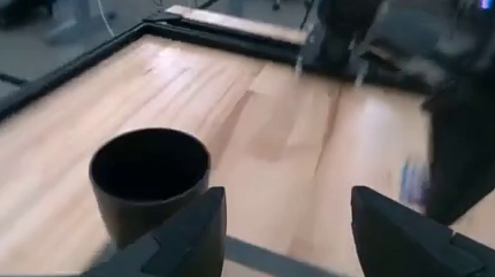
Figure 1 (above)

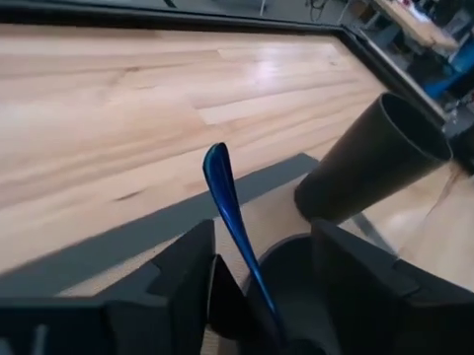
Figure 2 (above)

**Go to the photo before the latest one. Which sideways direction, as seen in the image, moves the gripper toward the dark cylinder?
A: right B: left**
B: left

